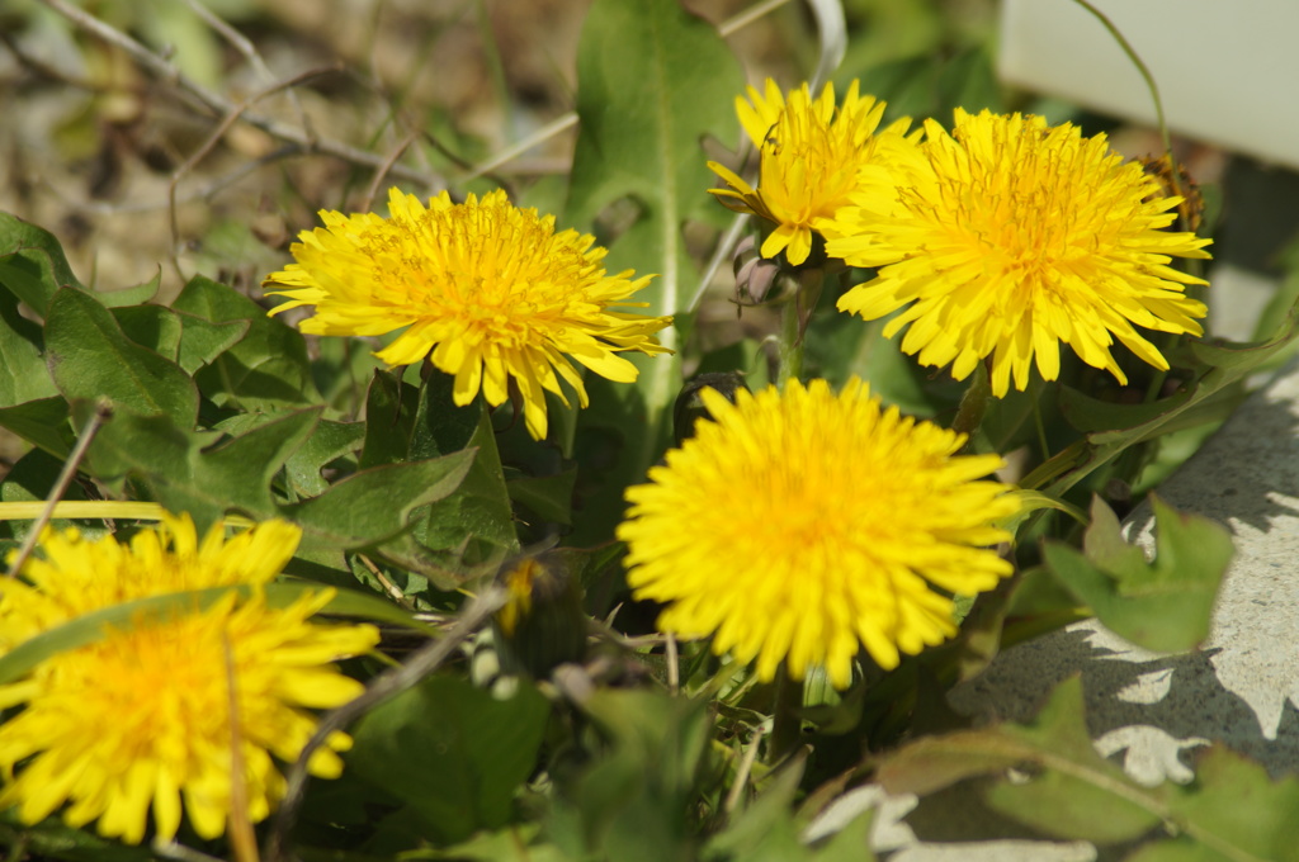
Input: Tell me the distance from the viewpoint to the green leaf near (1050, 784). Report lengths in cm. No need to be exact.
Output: 15 cm, roughly.
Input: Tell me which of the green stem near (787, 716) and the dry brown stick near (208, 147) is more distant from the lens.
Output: The dry brown stick is the more distant one.
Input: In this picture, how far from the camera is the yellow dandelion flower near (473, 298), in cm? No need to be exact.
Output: Its depth is about 17 cm.
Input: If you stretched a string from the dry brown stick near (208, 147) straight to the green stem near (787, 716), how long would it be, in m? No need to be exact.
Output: ~0.11 m
